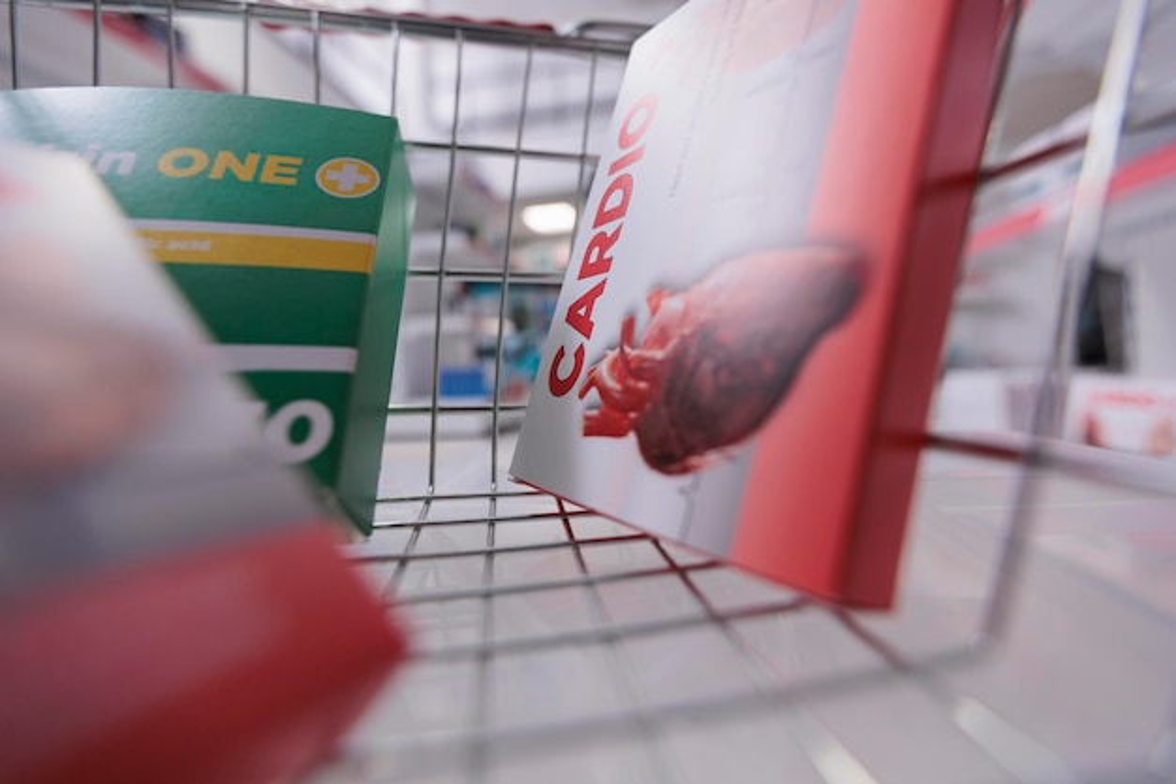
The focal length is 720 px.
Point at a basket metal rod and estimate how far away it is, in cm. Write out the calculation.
Position in the image: (442, 256)
Edge pixels: (431, 493), (461, 31)
Apparent size = sqrt((461 - 431)^2 + (493 - 31)^2) = 463 px
Physical size ≈ 18.0 cm
Distance from the camera = focal length * physical size / apparent size = 720 * 18.0 / 463 = 28.0 cm
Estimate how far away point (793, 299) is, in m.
0.167
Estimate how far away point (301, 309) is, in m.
0.197
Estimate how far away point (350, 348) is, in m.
0.196
